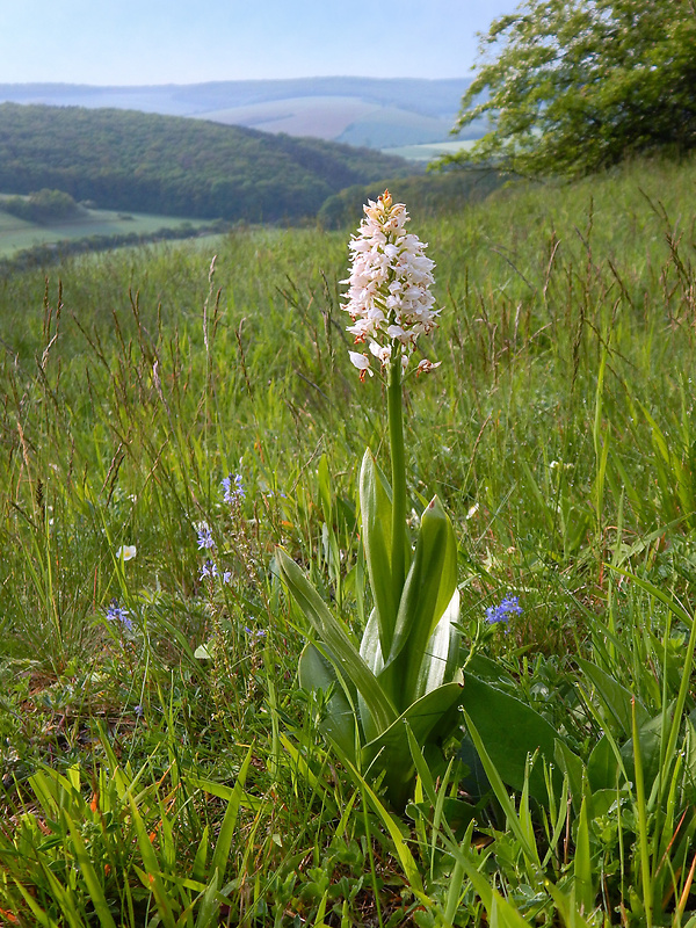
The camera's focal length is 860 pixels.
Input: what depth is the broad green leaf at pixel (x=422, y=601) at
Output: 0.509 metres
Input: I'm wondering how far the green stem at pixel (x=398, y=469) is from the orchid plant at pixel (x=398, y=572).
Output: 0.066 metres
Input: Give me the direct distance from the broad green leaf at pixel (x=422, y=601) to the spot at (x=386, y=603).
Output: 0.025 metres
